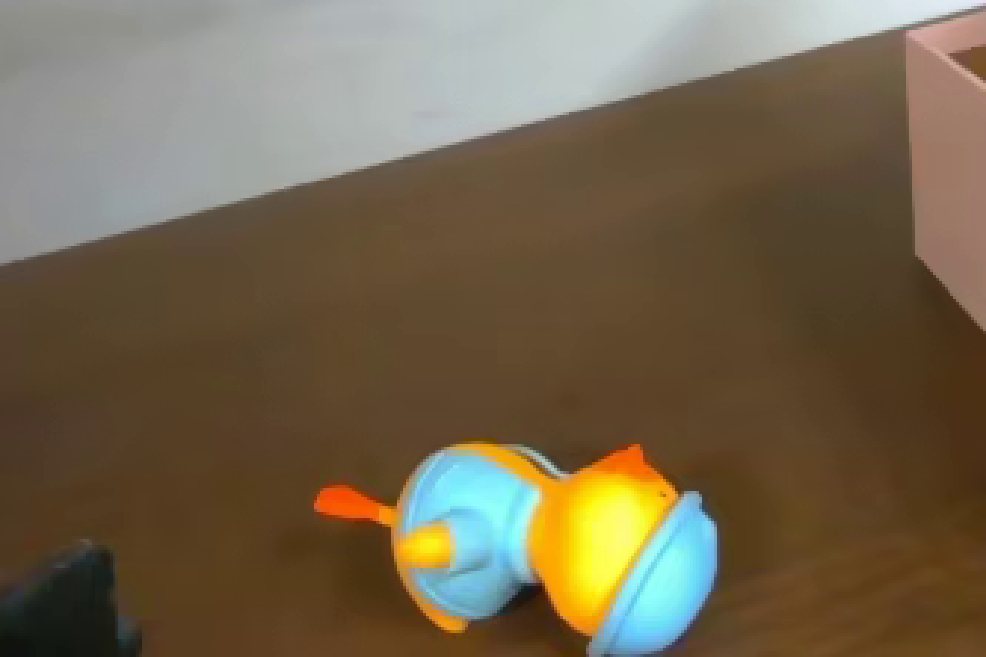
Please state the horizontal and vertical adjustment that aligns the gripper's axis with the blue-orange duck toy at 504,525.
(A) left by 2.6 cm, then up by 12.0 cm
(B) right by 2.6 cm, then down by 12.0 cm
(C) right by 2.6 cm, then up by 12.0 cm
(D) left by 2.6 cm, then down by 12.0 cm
D
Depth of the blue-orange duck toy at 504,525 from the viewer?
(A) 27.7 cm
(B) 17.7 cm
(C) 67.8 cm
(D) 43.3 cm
A
